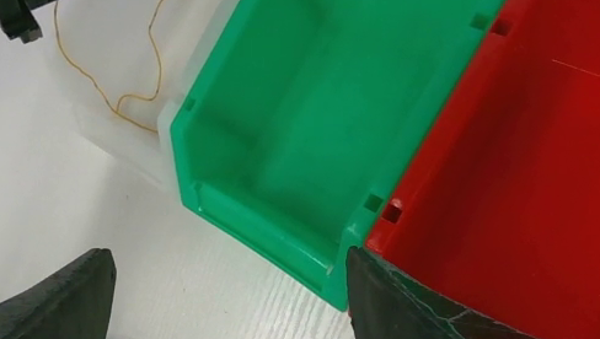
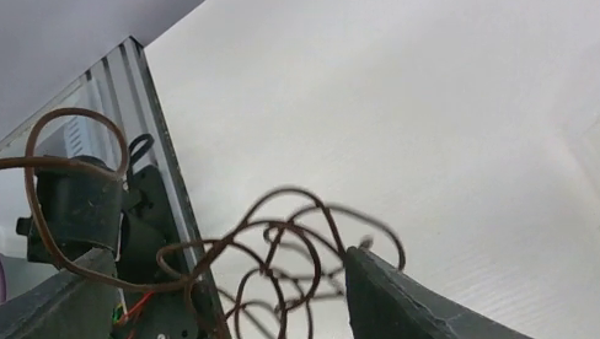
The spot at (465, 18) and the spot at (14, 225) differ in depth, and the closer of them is the spot at (14, 225).
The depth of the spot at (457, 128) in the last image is 16.6 inches.
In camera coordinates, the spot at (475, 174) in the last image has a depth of 15.8 inches.
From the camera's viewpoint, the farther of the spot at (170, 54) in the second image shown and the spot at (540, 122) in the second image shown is the spot at (170, 54) in the second image shown.
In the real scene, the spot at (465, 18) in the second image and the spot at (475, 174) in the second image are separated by 5.5 inches, point to point.
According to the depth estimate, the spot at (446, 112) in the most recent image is 17.0 inches from the camera.
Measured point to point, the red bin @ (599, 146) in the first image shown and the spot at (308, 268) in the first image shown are 6.2 inches apart.
